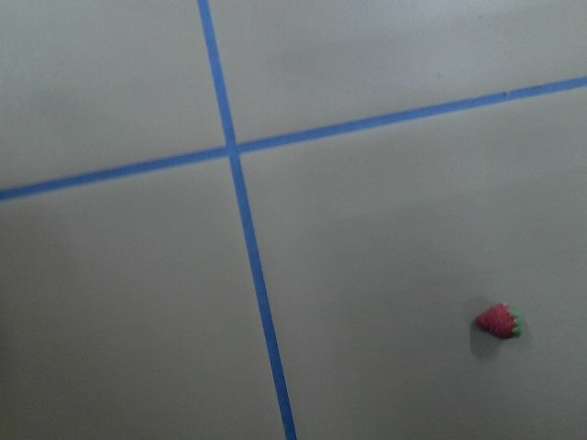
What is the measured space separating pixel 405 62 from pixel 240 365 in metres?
0.320

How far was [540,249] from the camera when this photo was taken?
1.317ft

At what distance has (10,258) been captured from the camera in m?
0.376

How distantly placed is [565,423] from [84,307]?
0.451 metres

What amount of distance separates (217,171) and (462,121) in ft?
0.772

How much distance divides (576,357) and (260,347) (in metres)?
0.296

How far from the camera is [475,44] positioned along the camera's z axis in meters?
0.409

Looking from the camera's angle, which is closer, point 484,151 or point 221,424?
point 221,424

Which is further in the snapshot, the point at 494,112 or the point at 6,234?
the point at 494,112

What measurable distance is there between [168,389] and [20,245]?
183 mm

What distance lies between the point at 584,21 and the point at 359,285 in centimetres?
34.3

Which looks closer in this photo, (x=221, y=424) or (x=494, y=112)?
(x=221, y=424)

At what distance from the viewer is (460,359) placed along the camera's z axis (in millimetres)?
391

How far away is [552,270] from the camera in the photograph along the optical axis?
1.315ft

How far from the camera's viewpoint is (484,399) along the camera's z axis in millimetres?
390

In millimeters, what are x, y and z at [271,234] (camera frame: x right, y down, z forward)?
(-21, 11, 389)

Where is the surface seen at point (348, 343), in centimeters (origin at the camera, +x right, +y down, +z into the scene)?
(4.9, 11.0, 38.7)

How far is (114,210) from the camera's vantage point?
15.08 inches

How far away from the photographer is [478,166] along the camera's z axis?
0.403m

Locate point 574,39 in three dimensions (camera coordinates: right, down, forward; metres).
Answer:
(0.275, -0.179, 0.415)

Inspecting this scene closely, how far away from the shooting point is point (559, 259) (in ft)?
1.319
